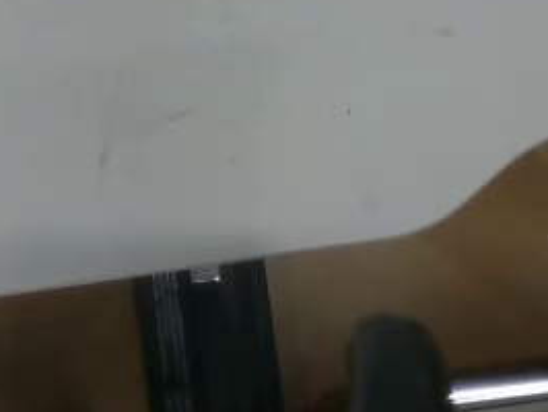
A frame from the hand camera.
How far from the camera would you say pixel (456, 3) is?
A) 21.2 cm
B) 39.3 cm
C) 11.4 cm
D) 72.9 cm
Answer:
B)
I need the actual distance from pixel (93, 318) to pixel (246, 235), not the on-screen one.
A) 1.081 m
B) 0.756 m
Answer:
B)
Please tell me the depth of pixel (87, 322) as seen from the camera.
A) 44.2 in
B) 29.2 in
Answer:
A)
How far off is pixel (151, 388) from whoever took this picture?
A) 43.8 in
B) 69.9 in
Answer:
A)
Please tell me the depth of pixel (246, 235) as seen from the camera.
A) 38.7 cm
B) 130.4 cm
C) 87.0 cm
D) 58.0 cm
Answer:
A)
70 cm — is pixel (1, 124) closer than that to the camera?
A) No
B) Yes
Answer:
B)
